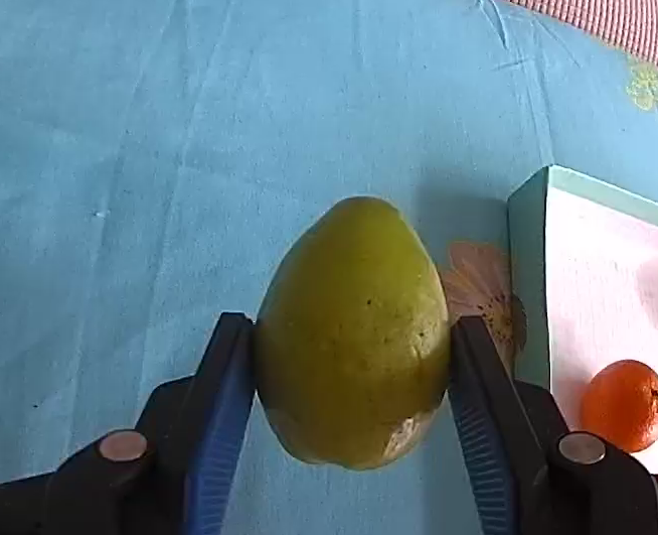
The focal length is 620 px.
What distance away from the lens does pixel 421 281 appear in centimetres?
11.4

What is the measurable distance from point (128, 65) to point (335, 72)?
9.4 centimetres

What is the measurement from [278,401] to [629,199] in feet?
0.749

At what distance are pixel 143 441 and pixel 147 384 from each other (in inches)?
4.34

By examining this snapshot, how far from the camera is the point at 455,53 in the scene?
1.008 ft

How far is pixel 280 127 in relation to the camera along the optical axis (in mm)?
246

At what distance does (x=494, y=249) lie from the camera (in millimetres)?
265

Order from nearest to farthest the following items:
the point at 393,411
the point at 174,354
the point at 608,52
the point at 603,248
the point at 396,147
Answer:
the point at 393,411, the point at 174,354, the point at 396,147, the point at 603,248, the point at 608,52

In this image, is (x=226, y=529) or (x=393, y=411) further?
(x=226, y=529)

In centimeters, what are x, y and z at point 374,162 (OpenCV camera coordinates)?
(1.9, -4.4, 25.8)

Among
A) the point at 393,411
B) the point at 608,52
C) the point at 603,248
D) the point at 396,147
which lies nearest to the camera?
the point at 393,411

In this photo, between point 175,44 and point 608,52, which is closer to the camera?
point 175,44

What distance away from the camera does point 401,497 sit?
0.203 m

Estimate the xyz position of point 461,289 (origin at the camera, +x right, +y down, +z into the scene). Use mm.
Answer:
(54, 10, 249)

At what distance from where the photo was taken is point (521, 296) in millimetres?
244

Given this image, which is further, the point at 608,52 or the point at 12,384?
the point at 608,52

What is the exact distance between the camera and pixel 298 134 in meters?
0.248

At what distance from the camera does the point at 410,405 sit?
0.363 feet

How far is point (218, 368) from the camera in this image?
0.332ft

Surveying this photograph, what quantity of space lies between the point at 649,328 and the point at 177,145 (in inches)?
9.42

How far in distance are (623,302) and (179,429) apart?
0.255m

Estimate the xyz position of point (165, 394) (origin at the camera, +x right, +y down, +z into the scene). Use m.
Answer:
(-0.026, 0.021, 0.097)

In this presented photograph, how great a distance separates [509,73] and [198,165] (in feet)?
0.621
